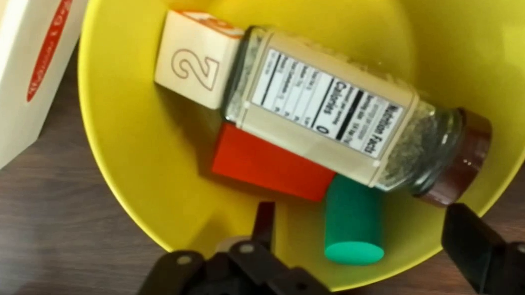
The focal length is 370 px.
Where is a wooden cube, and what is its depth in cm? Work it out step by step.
Location: (190, 63)
Opposite edges: (160, 45), (230, 68)
Span in the image = √((230 − 160)² + (68 − 45)²) = 74 px
Real span ≈ 3.1 cm
Distance = focal length × real span ÷ span in the image = 370 × 3.1 ÷ 74 = 15.5 cm
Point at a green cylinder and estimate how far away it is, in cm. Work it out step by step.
Location: (352, 219)
Opposite edges: (324, 220), (382, 220)
Span in the image = 382 − 324 = 58 px
Real span ≈ 2.9 cm
Distance = focal length × real span ÷ span in the image = 370 × 2.9 ÷ 58 = 18.5 cm
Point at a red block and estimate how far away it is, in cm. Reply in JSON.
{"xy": [270, 163], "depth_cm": 18.6}
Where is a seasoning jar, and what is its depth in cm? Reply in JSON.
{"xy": [317, 105], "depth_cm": 15.0}
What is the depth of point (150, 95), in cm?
16.2
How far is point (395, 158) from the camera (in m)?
0.153
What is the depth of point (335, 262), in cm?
18.7
